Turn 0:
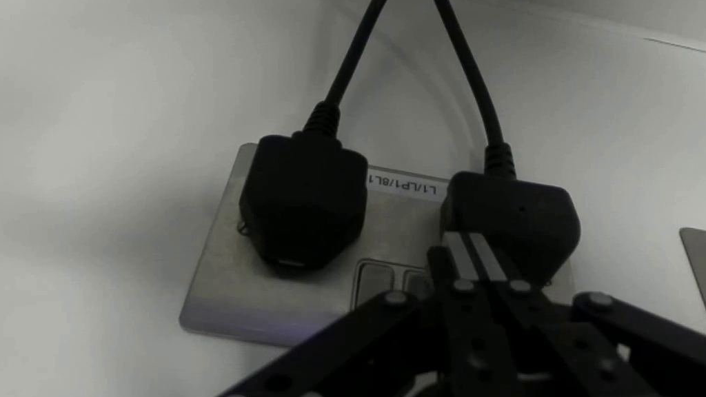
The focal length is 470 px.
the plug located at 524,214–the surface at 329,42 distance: 150 mm
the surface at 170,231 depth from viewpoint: 180 mm
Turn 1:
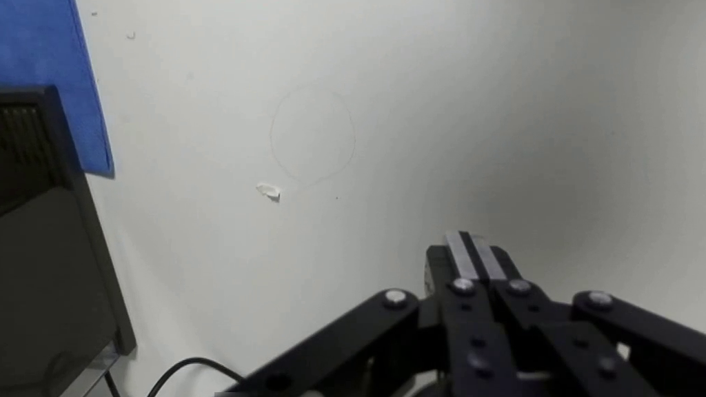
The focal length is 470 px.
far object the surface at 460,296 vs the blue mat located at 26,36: the blue mat located at 26,36
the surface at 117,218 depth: 519 mm
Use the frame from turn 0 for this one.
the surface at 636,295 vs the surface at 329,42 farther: the surface at 329,42
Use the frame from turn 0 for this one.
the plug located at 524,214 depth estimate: 171 mm
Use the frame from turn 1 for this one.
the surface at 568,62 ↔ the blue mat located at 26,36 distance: 485 mm
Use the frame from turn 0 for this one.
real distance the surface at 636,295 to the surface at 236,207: 168 mm
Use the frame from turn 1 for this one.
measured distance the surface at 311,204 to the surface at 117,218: 217 mm
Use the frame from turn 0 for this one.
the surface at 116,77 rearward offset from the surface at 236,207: 36 mm
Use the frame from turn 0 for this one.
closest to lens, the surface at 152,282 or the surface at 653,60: the surface at 152,282
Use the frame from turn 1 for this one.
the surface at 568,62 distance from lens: 384 mm
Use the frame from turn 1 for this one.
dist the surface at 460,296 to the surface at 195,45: 389 mm
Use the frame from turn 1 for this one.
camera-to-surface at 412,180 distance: 447 mm
